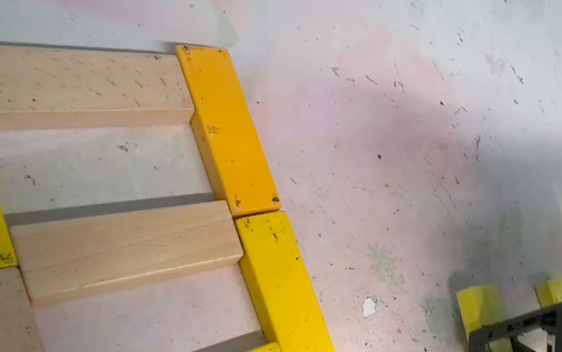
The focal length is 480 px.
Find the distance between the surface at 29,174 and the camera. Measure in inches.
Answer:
Approx. 9.9 inches.
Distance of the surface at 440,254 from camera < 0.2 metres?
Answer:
No.
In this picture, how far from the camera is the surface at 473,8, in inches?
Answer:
Approx. 18.5 inches.
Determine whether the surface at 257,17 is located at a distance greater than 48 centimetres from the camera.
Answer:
No.
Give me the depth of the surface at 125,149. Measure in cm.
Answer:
Approx. 27.2 centimetres.
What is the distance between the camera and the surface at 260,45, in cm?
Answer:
Approx. 33.7 centimetres.
